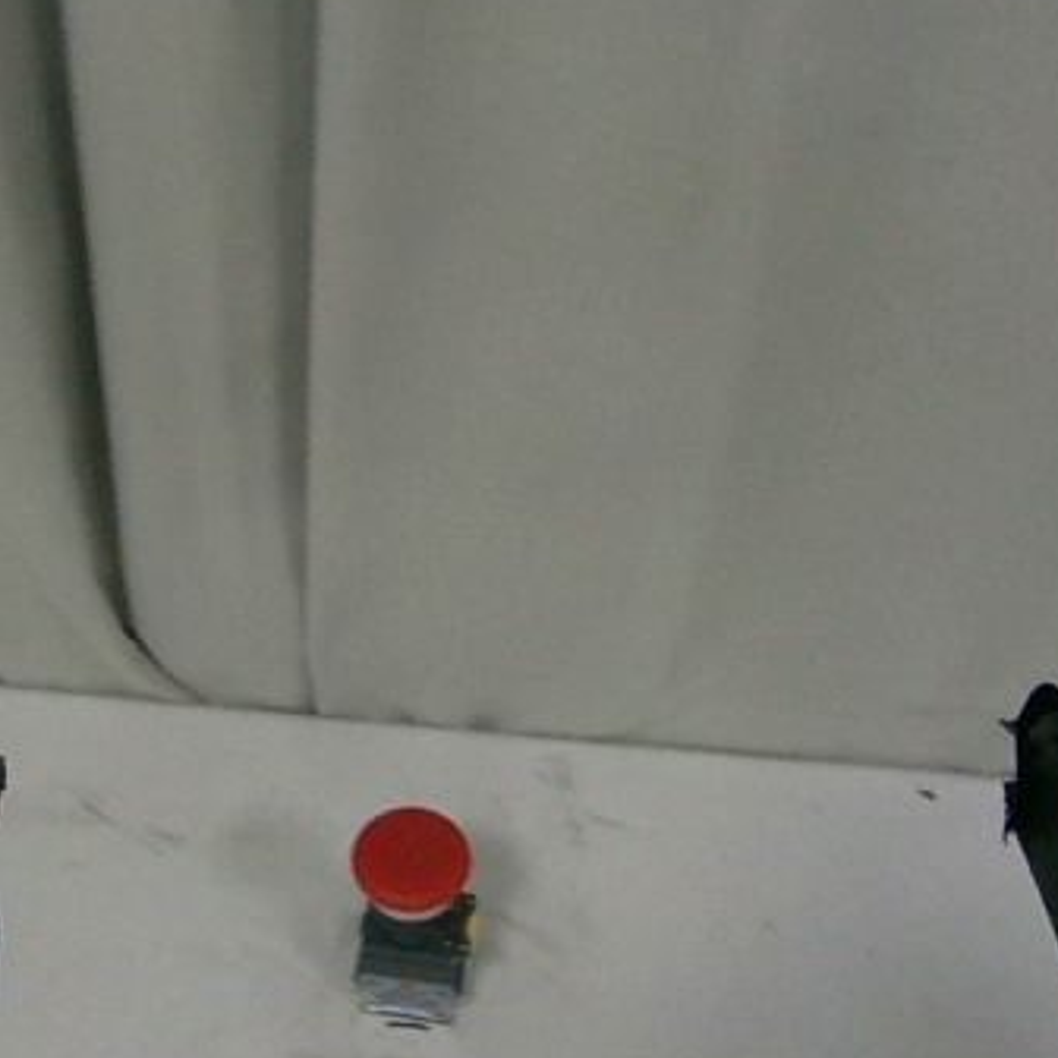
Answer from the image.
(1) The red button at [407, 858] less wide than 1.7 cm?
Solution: no
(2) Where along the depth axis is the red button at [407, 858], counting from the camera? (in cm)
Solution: 38.8 cm
